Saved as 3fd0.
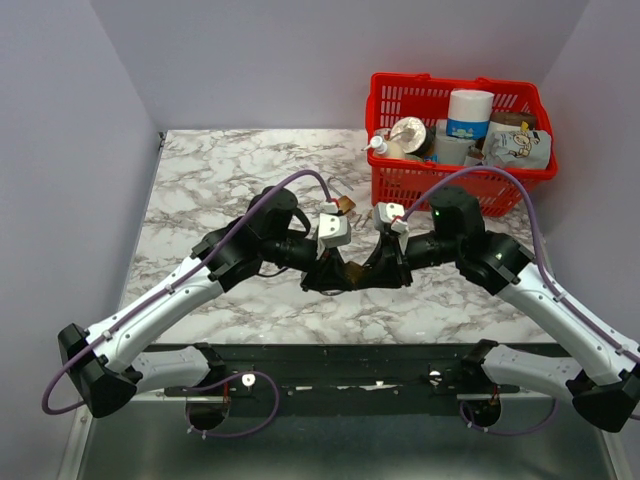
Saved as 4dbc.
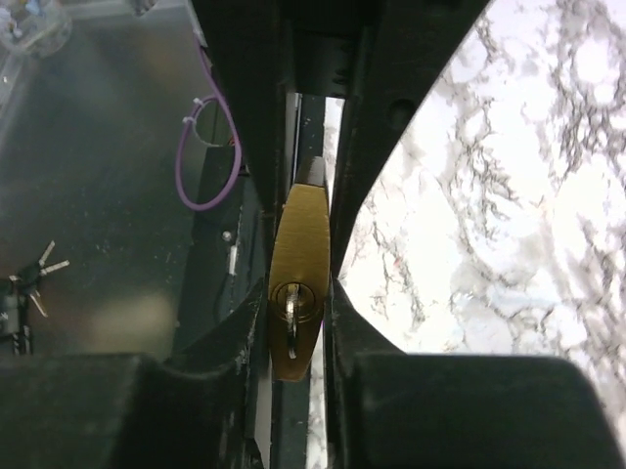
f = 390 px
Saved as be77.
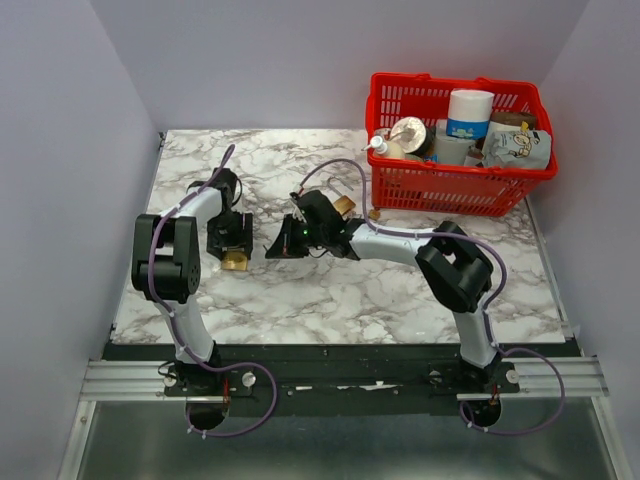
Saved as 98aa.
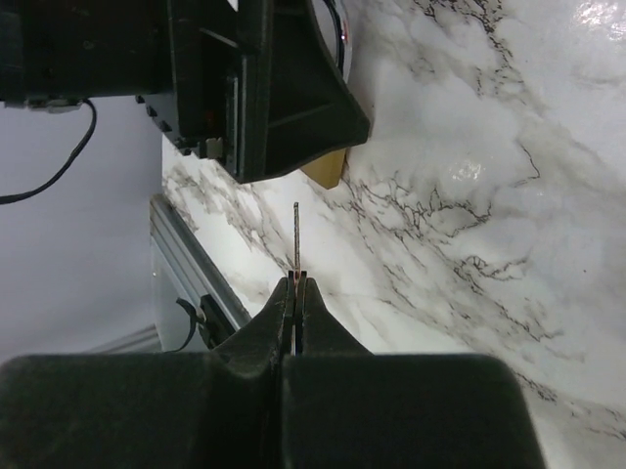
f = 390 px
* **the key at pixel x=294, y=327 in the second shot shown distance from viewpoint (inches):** 4.4
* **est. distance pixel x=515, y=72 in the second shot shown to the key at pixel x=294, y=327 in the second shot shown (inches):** 21.1
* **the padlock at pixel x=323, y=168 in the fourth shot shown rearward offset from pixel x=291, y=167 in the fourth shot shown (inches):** 2.3
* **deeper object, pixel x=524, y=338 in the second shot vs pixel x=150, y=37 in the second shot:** pixel x=150, y=37 in the second shot
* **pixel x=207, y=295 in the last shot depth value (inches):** 18.1
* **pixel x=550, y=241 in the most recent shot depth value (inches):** 5.9
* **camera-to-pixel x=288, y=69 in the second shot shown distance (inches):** 4.1
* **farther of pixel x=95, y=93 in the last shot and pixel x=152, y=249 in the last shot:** pixel x=152, y=249 in the last shot
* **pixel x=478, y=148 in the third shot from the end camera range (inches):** 18.6
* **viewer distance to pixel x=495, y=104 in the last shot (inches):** 6.1
